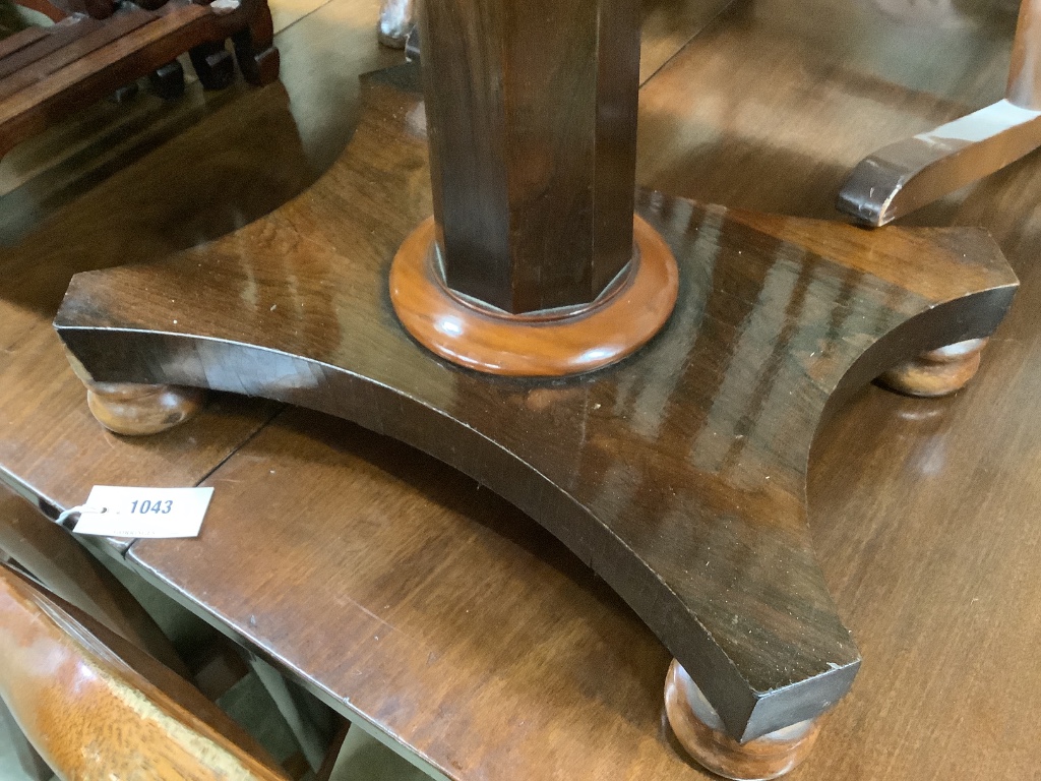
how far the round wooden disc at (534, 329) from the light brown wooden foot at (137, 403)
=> ~0.250 metres
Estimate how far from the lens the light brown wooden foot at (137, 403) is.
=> Around 0.815 metres.
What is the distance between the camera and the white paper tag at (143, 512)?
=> 0.793 metres or so.
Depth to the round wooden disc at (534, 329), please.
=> It's roughly 0.749 metres from the lens.
